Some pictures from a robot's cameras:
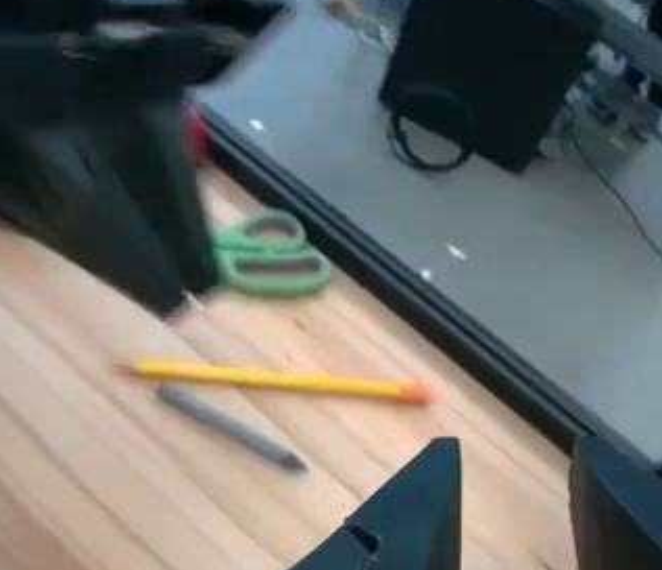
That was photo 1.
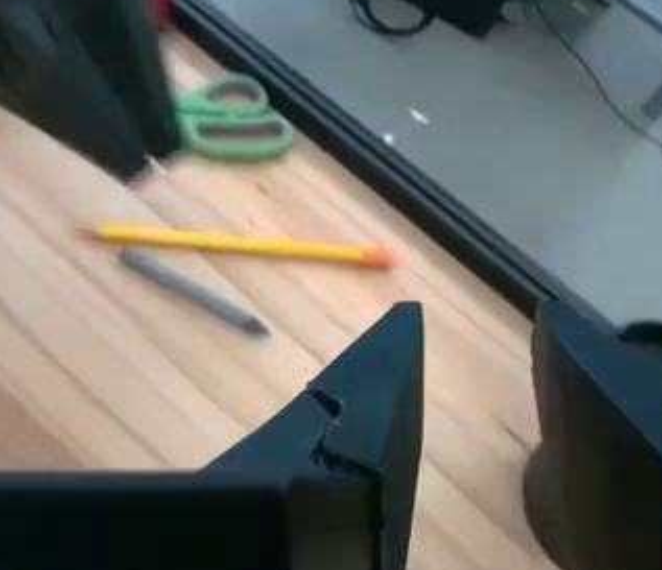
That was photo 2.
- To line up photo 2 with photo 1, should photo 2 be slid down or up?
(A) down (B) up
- A
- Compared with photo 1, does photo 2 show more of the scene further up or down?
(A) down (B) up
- A
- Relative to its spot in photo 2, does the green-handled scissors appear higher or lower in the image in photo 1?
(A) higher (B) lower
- B
